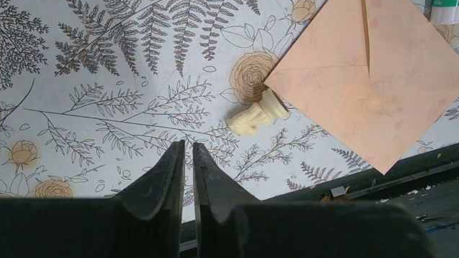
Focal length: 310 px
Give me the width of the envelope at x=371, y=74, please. 0.112 meters
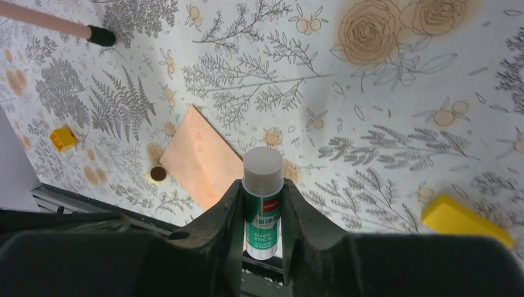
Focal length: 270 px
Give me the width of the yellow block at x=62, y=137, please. 0.035 meters
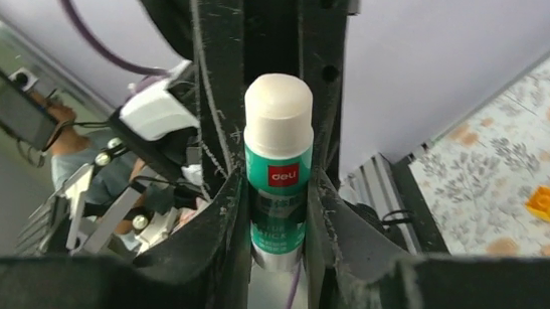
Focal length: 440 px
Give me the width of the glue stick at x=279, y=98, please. 0.017 meters
